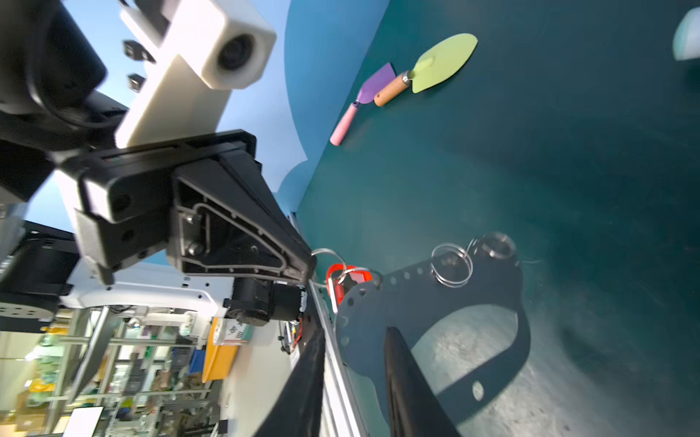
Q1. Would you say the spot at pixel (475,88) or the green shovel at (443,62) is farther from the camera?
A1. green shovel at (443,62)

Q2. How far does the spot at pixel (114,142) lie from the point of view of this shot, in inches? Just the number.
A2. 5.0

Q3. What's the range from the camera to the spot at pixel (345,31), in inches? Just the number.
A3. 24.3

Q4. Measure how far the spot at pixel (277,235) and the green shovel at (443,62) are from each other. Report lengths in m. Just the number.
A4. 0.341

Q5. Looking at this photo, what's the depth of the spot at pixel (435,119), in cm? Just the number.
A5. 34.1

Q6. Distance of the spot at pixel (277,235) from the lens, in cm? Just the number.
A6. 12.3

